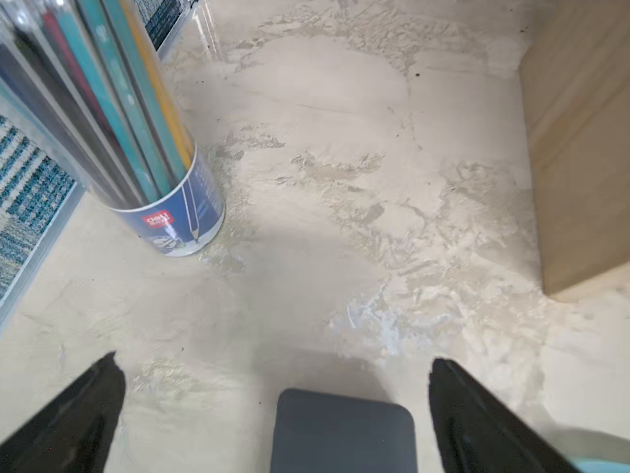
Which way is the black case seen at (341, 441) from the hand, and how far along each of the hand's axes?
(a) left by 1.3 inches, down by 3.6 inches, forward by 1.2 inches (b) left by 1.3 inches, up by 3.6 inches, forward by 1.2 inches (c) right by 1.3 inches, up by 3.6 inches, forward by 1.2 inches (d) right by 1.3 inches, down by 3.6 inches, forward by 1.2 inches
Answer: d
